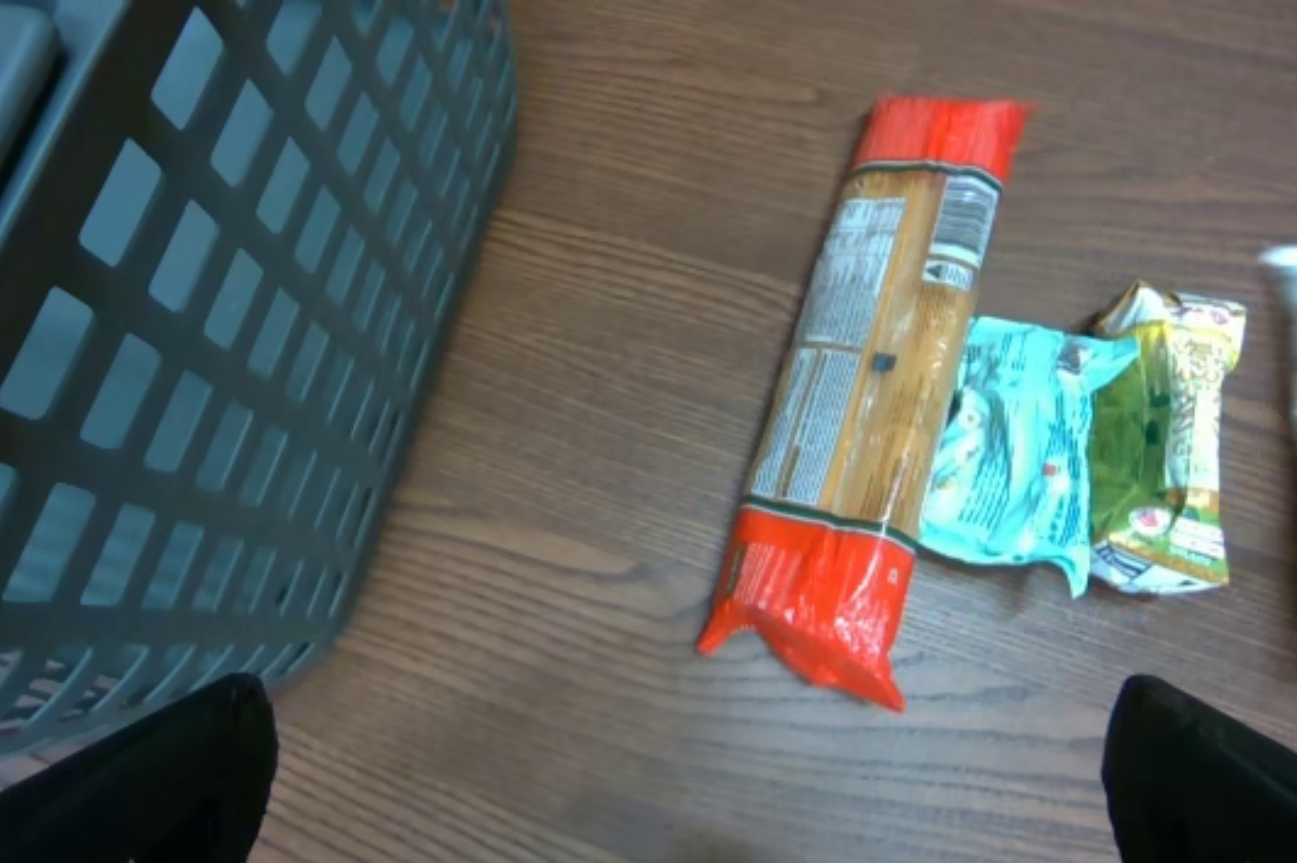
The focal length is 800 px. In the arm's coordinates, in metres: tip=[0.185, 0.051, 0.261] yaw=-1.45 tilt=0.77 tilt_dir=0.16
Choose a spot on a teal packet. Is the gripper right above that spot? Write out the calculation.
Teal packet: pixel (1005, 508)
Going straight down, the gripper lands at: (694, 702)
Error right in the image ≈ 0.134 m
Error up in the image ≈ 0.079 m
Image right, in the arm's axes = (cos(yaw), sin(yaw)) = (cos(-1.45), sin(-1.45)) = (0.121, -0.993)
Image up, in the arm's axes = (-sin(yaw), cos(yaw)) = (0.993, 0.121)
Move = error right * image right + error up * image up = 0.134 * (0.121, -0.993) + 0.079 * (0.993, 0.121) = (0.095, -0.124) m
Target = tip + move = (0.185, 0.051) + (0.095, -0.124) = (0.280, -0.073) m
Distance to move = sqrt(0.095^2 + (-0.124)^2) = 0.156 m
Lined up (within 0.02 m)? 0.156 >= 0.02, so no
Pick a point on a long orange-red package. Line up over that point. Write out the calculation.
Long orange-red package: pixel (822, 549)
Going straight down, the gripper lands at: (694, 702)
Error right in the image ≈ 0.054 m
Error up in the image ≈ 0.060 m
Image right, in the arm's axes = (cos(yaw), sin(yaw)) = (cos(-1.45), sin(-1.45)) = (0.121, -0.993)
Image up, in the arm's axes = (-sin(yaw), cos(yaw)) = (0.993, 0.121)
Move = error right * image right + error up * image up = 0.054 * (0.121, -0.993) + 0.060 * (0.993, 0.121) = (0.066, -0.046) m
Target = tip + move = (0.185, 0.051) + (0.066, -0.046) = (0.251, 0.005) m
Distance to move = sqrt(0.066^2 + (-0.046)^2) = 0.080 m
Already lined up (within 0.02 m)? 0.080 >= 0.02, so no
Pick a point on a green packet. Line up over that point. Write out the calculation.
Green packet: pixel (1156, 535)
Going straight down, the gripper lands at: (694, 702)
Error right in the image ≈ 0.186 m
Error up in the image ≈ 0.064 m
Image right, in the arm's axes = (cos(yaw), sin(yaw)) = (cos(-1.45), sin(-1.45)) = (0.121, -0.993)
Image up, in the arm's axes = (-sin(yaw), cos(yaw)) = (0.993, 0.121)
Move = error right * image right + error up * image up = 0.186 * (0.121, -0.993) + 0.064 * (0.993, 0.121) = (0.086, -0.177) m
Target = tip + move = (0.185, 0.051) + (0.086, -0.177) = (0.271, -0.126) m
Distance to move = sqrt(0.086^2 + (-0.177)^2) = 0.197 m
Already lined up (within 0.02 m)? 0.197 >= 0.02, so no
